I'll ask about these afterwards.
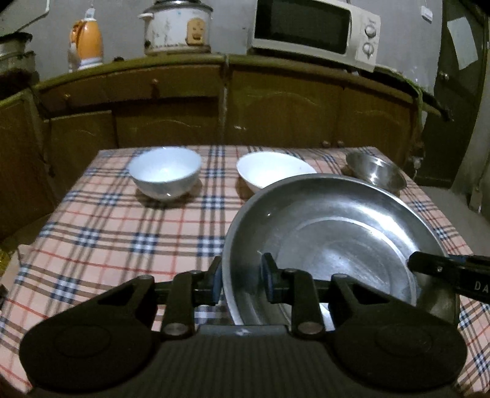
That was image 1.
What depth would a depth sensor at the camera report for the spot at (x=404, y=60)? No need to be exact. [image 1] 906 mm
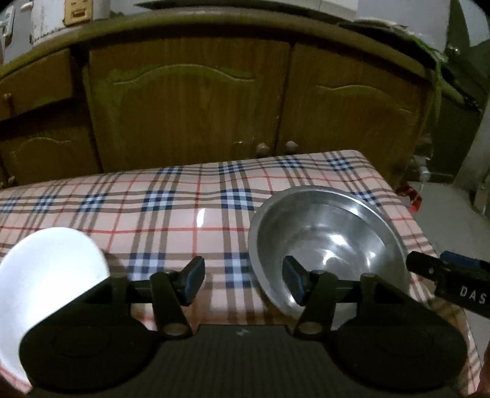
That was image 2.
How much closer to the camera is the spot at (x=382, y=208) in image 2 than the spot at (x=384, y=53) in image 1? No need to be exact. 599 mm
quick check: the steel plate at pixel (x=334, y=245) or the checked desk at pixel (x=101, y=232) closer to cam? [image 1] the steel plate
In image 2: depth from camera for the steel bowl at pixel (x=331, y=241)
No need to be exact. 240 mm
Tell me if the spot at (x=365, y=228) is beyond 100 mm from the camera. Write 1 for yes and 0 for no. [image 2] 1
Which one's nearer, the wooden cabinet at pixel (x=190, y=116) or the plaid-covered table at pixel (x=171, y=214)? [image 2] the plaid-covered table
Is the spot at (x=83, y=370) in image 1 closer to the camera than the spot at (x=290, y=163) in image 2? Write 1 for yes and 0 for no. 1
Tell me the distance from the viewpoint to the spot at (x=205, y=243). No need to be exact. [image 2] 240 mm
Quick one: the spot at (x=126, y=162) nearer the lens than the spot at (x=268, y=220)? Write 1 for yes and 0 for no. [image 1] 0
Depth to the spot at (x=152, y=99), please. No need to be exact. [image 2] 356 mm
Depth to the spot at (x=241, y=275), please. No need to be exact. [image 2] 220 mm
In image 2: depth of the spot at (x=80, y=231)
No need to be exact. 231 mm
